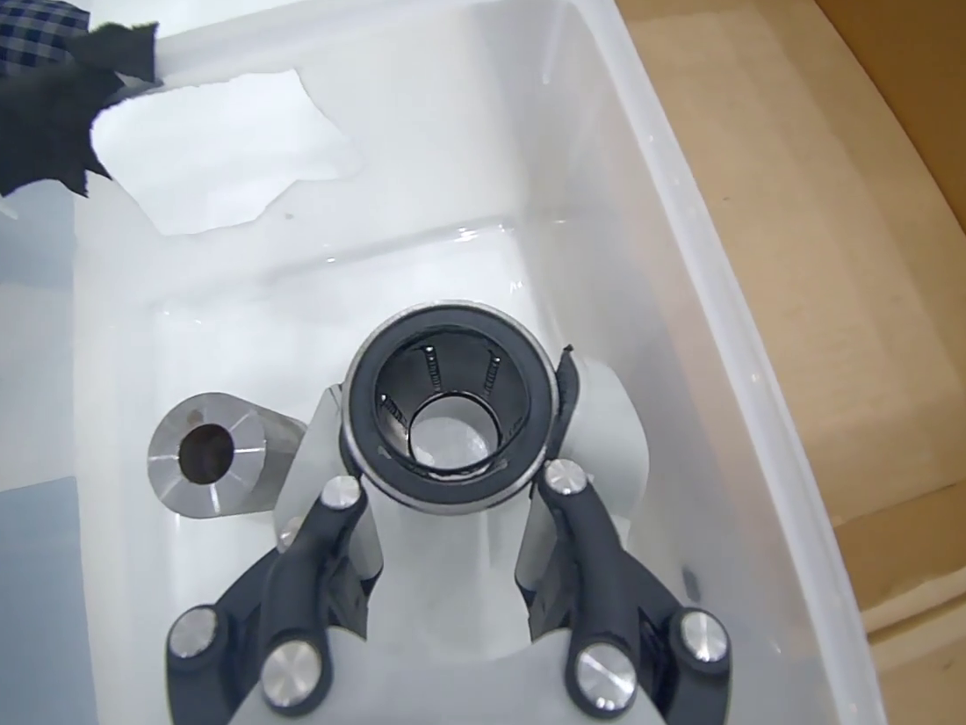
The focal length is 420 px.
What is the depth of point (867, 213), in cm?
18.3
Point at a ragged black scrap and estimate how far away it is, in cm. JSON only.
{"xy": [35, 114], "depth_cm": 10.4}
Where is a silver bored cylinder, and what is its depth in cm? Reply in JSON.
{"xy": [205, 467], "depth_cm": 12.9}
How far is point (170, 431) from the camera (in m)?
0.128
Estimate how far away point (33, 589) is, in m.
0.162
